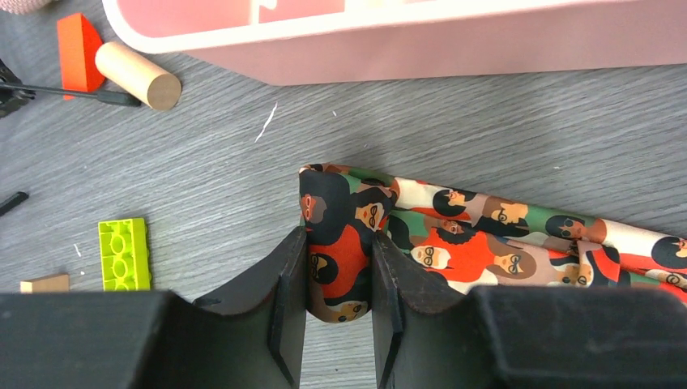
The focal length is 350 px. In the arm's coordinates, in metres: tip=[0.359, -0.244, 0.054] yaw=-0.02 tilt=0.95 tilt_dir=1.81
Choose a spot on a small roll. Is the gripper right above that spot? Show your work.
Small roll: at (132, 72)
Spot straight below the gripper: (336, 238)
Error right in the image: about -0.134 m
Error up in the image: about 0.093 m
Image right, in the arm's axes = (cos(yaw), sin(yaw)) = (cos(-0.02), sin(-0.02)) = (1.000, -0.020)
Image up, in the arm's axes = (-sin(yaw), cos(yaw)) = (0.020, 1.000)
Move = error right * image right + error up * image up = -0.134 * (1.000, -0.020) + 0.093 * (0.020, 1.000) = (-0.132, 0.096) m
Target = tip + move = (0.359, -0.244) + (-0.132, 0.096) = (0.227, -0.148) m
Distance to move = sqrt((-0.132)^2 + 0.096^2) = 0.163 m
Lined up (within 0.02 m)? 0.163 >= 0.02, so no
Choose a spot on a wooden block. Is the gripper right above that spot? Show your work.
Wooden block: at (53, 283)
Spot straight below the gripper: (336, 238)
Error right in the image: about -0.234 m
Error up in the image: about -0.044 m
Image right, in the arm's axes = (cos(yaw), sin(yaw)) = (cos(-0.02), sin(-0.02)) = (1.000, -0.020)
Image up, in the arm's axes = (-sin(yaw), cos(yaw)) = (0.020, 1.000)
Move = error right * image right + error up * image up = -0.234 * (1.000, -0.020) + (-0.044) * (0.020, 1.000) = (-0.235, -0.039) m
Target = tip + move = (0.359, -0.244) + (-0.235, -0.039) = (0.124, -0.283) m
Distance to move = sqrt((-0.235)^2 + (-0.039)^2) = 0.238 m
Lined up (within 0.02 m)? 0.238 >= 0.02, so no
